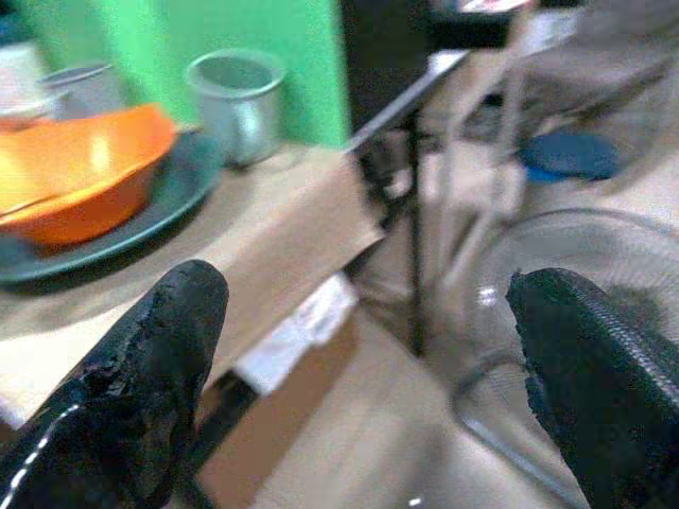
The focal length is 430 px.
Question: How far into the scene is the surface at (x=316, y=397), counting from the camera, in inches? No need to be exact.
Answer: Roughly 35 in from the viewpoint.

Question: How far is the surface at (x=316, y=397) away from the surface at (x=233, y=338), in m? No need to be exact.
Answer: Close to 0.62 m.

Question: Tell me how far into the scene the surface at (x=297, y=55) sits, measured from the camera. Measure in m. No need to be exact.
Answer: It's about 0.39 m away.

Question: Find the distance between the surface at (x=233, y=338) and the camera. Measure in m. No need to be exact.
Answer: Around 0.33 m.

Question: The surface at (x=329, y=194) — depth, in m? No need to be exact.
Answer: Looks like 0.40 m.

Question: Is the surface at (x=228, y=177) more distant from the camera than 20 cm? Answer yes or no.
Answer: yes

